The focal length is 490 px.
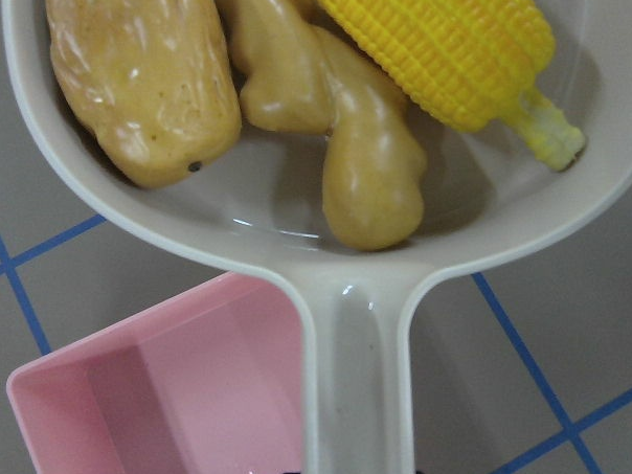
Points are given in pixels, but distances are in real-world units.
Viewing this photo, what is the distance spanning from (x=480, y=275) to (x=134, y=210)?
0.407 metres

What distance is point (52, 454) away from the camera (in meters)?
0.369

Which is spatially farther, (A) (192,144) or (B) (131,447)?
(B) (131,447)

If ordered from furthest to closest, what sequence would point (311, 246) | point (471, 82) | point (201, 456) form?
point (201, 456)
point (311, 246)
point (471, 82)

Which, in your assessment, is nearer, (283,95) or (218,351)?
(283,95)

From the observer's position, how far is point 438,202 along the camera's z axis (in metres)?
0.174

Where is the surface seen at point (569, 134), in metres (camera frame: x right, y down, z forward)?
(0.083, -0.034, 0.159)

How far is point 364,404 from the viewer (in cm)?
12.1

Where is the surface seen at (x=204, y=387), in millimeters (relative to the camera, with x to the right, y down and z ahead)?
(-105, 142, 460)

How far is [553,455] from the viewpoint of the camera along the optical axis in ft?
1.506

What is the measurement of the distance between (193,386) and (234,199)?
1.120 ft

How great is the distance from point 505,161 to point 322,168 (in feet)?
0.210

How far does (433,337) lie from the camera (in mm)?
474

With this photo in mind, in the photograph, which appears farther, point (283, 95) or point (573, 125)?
point (573, 125)

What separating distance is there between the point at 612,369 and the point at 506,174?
0.401 meters

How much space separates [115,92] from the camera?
0.456 ft

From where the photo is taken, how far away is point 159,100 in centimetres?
13.8

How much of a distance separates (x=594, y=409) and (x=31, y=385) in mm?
500

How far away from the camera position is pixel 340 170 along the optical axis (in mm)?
149

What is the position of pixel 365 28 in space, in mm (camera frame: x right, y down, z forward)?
(15, -61, 144)

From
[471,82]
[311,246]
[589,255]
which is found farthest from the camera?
[589,255]

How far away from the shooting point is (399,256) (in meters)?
0.147

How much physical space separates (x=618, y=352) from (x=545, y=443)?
0.114m
